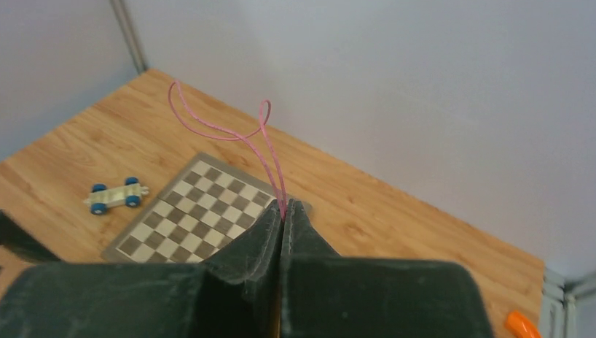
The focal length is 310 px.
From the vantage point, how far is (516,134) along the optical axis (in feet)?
1.641

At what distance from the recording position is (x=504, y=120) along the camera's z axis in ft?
1.629

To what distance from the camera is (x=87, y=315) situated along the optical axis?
30 mm

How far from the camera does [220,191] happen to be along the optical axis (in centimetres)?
65.1

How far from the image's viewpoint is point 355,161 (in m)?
0.738

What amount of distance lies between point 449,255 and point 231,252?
648 mm

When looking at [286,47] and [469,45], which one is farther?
[286,47]

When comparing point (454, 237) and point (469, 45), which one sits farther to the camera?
point (454, 237)

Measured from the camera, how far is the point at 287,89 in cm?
69.9

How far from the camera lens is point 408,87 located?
0.546m

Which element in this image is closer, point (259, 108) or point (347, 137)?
point (347, 137)

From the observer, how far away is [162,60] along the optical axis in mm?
879

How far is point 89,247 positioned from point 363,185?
0.571 m

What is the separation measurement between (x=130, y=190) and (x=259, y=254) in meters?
0.648

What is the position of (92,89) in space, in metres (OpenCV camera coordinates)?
(-0.560, -0.216, 0.838)

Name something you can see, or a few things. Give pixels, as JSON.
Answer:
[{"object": "thin pink cable", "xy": [229, 131]}]

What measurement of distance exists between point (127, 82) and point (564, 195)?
107.7cm

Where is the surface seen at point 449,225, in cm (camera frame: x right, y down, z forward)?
(32.4, 12.0, 66.9)
